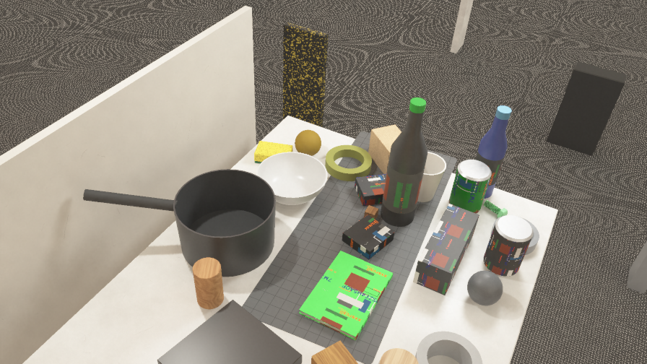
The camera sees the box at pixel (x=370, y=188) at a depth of 130.8 cm.
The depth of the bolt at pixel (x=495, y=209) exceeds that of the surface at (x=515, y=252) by 18.1 cm.
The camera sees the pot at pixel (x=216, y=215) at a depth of 125.5 cm.
